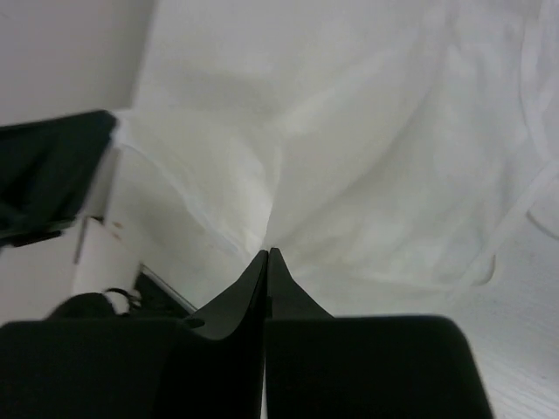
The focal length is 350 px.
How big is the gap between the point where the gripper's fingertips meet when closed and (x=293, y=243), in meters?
0.18

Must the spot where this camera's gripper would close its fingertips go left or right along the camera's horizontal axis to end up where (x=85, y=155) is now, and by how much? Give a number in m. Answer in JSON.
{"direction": "left", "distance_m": 0.117}

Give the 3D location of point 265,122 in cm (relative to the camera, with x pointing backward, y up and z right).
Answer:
(-36.2, 9.5, -1.7)

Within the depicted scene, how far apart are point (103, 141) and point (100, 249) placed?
1.346 ft

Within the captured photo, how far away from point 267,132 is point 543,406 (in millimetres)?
308

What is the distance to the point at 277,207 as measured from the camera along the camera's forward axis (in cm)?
34.6

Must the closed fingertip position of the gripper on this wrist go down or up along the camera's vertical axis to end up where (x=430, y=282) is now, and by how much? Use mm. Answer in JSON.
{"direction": "down", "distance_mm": 33}

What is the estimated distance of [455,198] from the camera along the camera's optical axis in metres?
0.25

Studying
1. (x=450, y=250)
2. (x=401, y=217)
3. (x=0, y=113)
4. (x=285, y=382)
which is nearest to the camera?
(x=285, y=382)

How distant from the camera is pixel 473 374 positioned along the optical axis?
0.101 ft

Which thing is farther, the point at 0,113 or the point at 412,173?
the point at 0,113

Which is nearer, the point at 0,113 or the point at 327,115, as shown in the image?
the point at 327,115

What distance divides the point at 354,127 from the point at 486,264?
14.9cm

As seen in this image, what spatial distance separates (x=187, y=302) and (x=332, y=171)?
0.25 meters

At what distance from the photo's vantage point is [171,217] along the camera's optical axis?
0.45m

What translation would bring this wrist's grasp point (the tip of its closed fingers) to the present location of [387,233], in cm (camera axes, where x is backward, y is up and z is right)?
(-12.7, 0.2, 9.0)

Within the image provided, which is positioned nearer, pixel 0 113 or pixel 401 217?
pixel 401 217

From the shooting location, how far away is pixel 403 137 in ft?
0.89

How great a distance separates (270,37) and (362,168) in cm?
18.4

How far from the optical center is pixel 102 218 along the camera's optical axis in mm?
582

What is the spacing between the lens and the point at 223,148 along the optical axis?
1.310 ft

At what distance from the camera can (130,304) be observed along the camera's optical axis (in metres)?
0.48

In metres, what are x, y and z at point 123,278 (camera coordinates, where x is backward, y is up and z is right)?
(-0.520, -0.101, -0.240)

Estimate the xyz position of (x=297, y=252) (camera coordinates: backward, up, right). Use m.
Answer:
(-0.328, -0.038, 0.016)

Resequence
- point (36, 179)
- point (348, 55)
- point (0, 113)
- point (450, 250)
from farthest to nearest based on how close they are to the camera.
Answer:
point (0, 113), point (348, 55), point (450, 250), point (36, 179)

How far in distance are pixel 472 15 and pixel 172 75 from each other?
36.9 cm

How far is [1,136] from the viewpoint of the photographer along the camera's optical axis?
20.0cm
